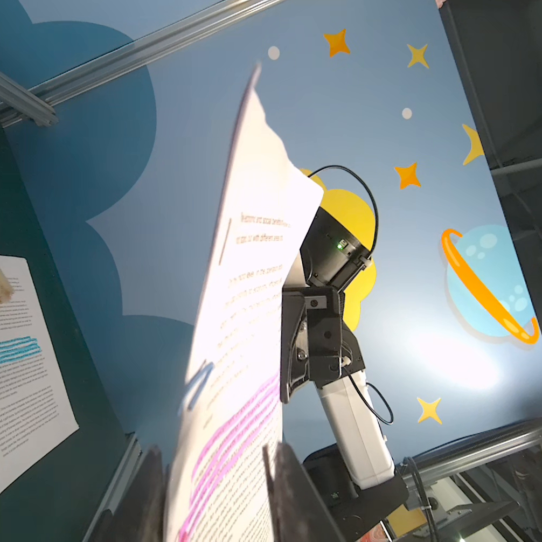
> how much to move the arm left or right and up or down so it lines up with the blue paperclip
0 centimeters left, then 3 centimeters up
